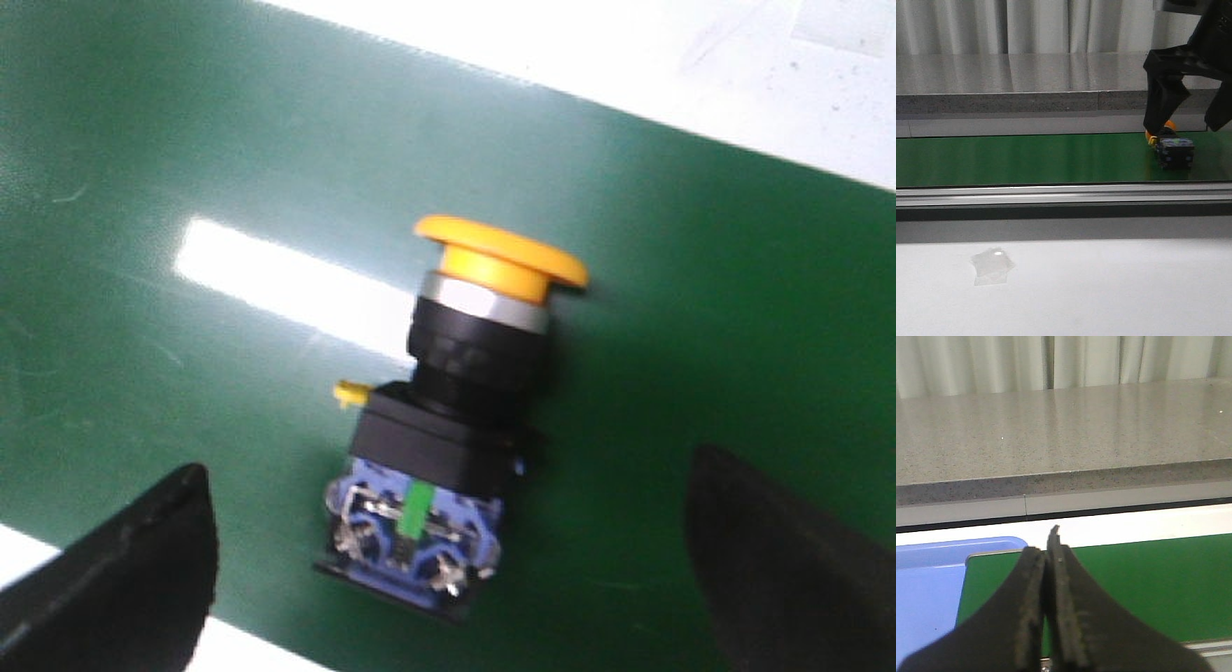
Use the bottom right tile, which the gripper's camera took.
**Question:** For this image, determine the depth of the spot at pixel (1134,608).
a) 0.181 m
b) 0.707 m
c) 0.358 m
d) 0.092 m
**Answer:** c) 0.358 m

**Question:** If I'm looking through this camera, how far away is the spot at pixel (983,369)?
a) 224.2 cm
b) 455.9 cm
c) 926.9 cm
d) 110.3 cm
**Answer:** d) 110.3 cm

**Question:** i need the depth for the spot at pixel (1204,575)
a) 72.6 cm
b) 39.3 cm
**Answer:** b) 39.3 cm

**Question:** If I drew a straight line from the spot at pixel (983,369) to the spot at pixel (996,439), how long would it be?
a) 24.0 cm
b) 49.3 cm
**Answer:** b) 49.3 cm

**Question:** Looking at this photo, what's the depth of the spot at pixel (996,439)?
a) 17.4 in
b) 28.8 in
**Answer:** b) 28.8 in

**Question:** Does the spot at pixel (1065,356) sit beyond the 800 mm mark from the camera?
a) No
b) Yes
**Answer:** b) Yes

